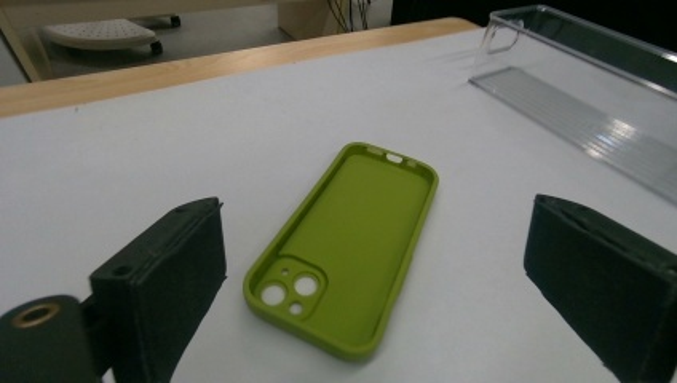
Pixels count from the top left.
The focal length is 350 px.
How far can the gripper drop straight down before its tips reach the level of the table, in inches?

3.7

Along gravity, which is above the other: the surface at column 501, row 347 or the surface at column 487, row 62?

surface at column 487, row 62

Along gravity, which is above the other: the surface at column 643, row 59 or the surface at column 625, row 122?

surface at column 643, row 59

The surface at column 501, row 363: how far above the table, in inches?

0.0

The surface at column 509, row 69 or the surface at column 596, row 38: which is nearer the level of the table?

surface at column 509, row 69

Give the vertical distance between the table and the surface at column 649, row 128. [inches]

1.7

